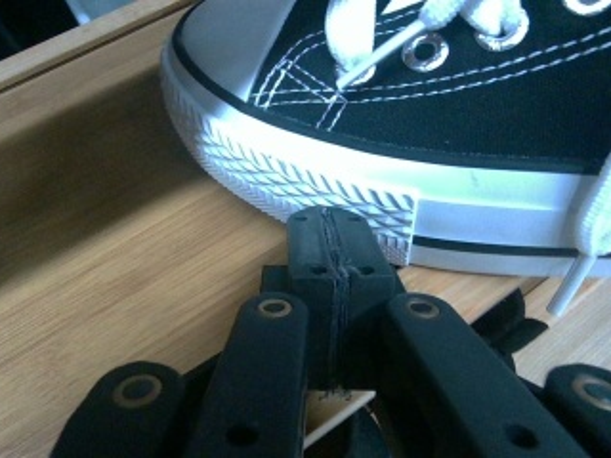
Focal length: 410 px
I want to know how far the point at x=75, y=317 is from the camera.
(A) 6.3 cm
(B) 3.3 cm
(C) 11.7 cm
(C)
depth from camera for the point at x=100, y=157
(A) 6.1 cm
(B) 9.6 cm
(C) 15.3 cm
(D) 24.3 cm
(C)
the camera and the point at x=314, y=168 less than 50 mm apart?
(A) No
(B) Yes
(A)
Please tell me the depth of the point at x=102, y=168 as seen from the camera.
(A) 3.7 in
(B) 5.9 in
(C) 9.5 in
(B)
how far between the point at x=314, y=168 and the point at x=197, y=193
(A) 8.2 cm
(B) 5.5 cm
(B)
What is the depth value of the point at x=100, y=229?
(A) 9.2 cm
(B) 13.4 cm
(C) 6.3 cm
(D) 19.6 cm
(B)
